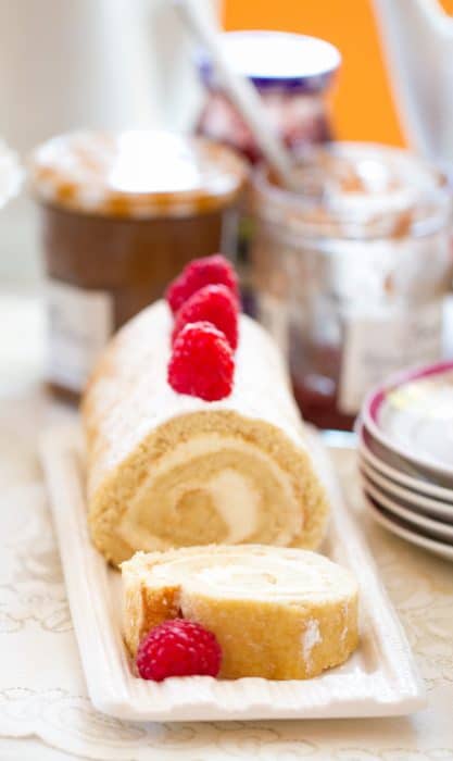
### Estimate the white rectangular platter at (204, 695)'s real width, not how big it looks in the image.
A) 1.3 cm
B) 5.5 cm
C) 2.6 cm
D) 11.5 cm
D) 11.5 cm

### Estimate the glass jar of jam at (124, 231)'s real width, not how big it looks in the image.
A) 6.8 cm
B) 4.6 cm
A) 6.8 cm

### How long do you think the jar lid at (137, 174) is?
A) 4.3 cm
B) 28.5 cm
C) 8.1 cm
D) 15.2 cm
C) 8.1 cm

### Of the white rectangular platter at (204, 695) and the glass jar of jam at (124, 231), which one is farther from the camera?
A) the white rectangular platter
B) the glass jar of jam
B) the glass jar of jam

### How long is the glass jar of jam at (124, 231) in actual size?
A) 4.9 cm
B) 10.6 cm
B) 10.6 cm

### Length of the blurred jar in background at (284, 102)?
A) 4.0 cm
B) 11.3 cm
C) 6.7 cm
B) 11.3 cm

